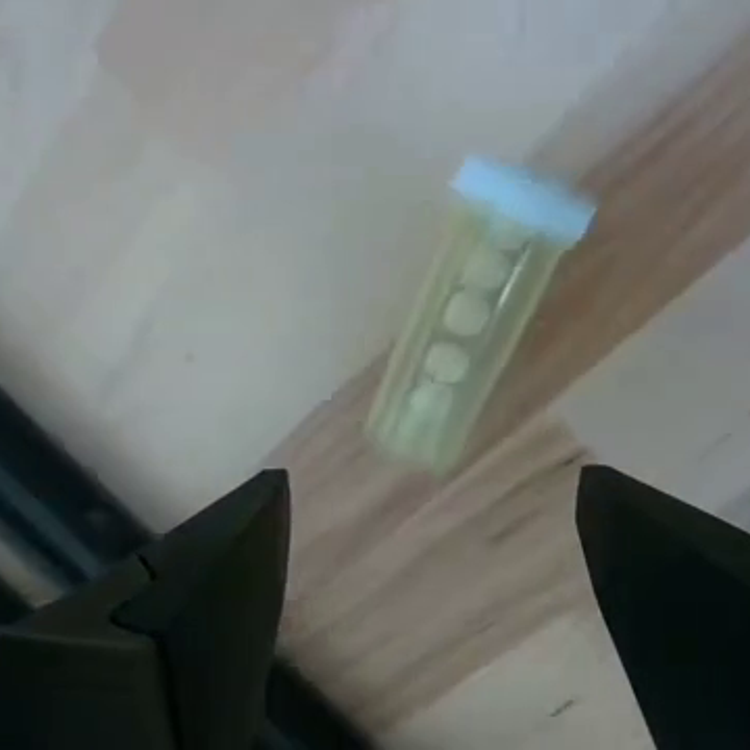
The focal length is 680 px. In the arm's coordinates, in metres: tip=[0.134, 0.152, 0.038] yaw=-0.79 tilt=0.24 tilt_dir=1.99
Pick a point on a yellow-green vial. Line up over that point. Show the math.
Yellow-green vial: pixel (465, 340)
Spot straight below the gripper: (465, 406)
Error right in the image ≈ 0.000 m
Error up in the image ≈ 0.016 m
Image right, in the arm's axes = (cos(yaw), sin(yaw)) = (cos(-0.79), sin(-0.79)) = (0.704, -0.710)
Image up, in the arm's axes = (-sin(yaw), cos(yaw)) = (0.710, 0.704)
Move = error right · image right + error up · image up = 0.000 · (0.704, -0.710) + 0.016 · (0.710, 0.704) = (0.011, 0.011) m
Target = tip + move = (0.134, 0.152) + (0.011, 0.011) = (0.145, 0.163) m
Length of the move = √(0.011² + 0.011²) = 0.016 m
Lined up before moving (within 0.02 m)? 0.016 < 0.02, so yes
